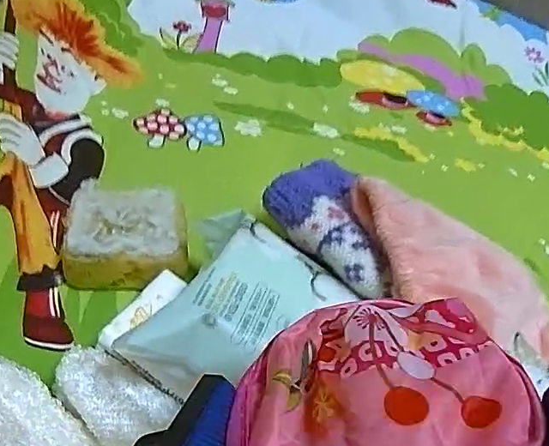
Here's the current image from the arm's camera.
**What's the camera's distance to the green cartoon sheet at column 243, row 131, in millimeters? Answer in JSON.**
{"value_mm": 380}

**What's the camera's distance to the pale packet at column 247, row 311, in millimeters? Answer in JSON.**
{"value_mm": 189}

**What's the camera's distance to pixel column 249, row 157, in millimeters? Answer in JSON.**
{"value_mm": 362}

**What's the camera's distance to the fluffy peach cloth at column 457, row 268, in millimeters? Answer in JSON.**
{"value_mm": 222}

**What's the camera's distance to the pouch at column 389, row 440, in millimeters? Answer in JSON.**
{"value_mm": 93}

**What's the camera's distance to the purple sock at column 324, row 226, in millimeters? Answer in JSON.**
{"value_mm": 234}

